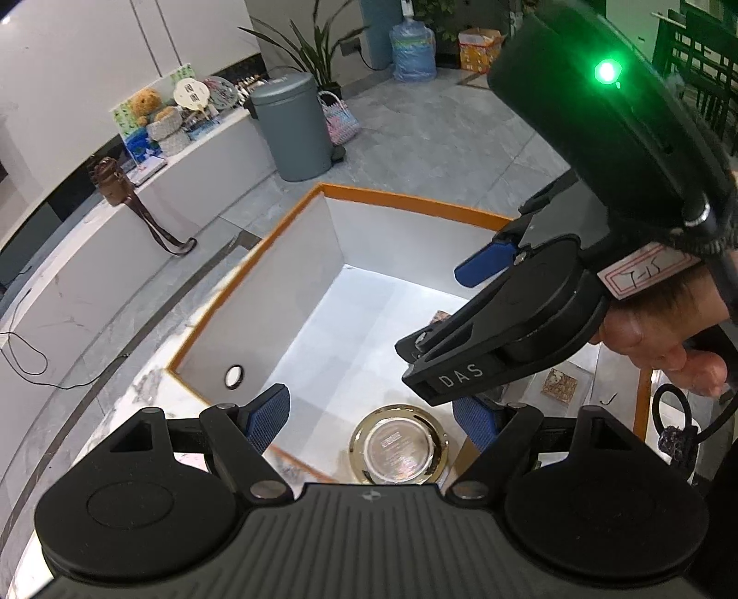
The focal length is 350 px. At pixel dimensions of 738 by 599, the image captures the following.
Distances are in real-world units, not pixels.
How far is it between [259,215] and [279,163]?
24.0cm

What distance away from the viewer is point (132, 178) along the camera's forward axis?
0.974m

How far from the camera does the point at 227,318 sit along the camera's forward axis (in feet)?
0.799

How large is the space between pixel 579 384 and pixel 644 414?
0.071 metres

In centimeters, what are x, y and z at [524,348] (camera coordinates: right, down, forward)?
(4.5, 1.2, 9.4)

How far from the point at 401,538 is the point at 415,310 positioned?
11.18 inches

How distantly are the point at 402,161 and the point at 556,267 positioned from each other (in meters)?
1.281

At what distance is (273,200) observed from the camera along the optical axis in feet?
4.009

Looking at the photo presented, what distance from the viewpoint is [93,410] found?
790mm

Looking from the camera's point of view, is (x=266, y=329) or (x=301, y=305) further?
(x=301, y=305)

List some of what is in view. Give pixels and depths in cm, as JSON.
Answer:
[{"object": "small patterned tile", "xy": [559, 385], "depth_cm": 20.9}, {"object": "round gold tin", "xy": [398, 446], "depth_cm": 22.8}]

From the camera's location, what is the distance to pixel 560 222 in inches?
4.16

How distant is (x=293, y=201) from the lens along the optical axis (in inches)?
46.98

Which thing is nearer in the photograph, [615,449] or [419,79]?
[615,449]

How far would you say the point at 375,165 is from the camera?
125.9 cm

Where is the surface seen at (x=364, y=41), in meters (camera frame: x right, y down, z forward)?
(-0.040, -1.584, 1.600)

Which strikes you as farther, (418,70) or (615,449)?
(418,70)

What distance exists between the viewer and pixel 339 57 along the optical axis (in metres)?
1.559
